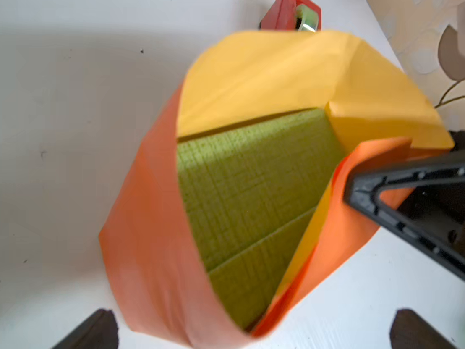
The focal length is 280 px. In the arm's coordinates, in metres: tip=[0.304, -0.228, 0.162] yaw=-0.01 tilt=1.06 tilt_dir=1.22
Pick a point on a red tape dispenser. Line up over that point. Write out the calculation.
Red tape dispenser: pixel (290, 9)
Going straight down, the gripper lands at: (149, 330)
Error right in the picture ≈ 0.094 m
Error up in the picture ≈ 0.315 m
Picture right, in the arm's axes = (cos(yaw), sin(yaw)) = (cos(-0.01), sin(-0.01)) = (1.000, -0.010)
Picture up, in the arm's axes = (-sin(yaw), cos(yaw)) = (0.010, 1.000)
Move = error right × picture right + error up × picture up = 0.094 × (1.000, -0.010) + 0.315 × (0.010, 1.000) = (0.097, 0.314) m
Target = tip + move = (0.304, -0.228) + (0.097, 0.314) = (0.401, 0.086) m
Length of the move = √(0.097² + 0.314²) = 0.329 m
Lined up to begin with (within 0.02 m)? 0.329 ≥ 0.02, so no
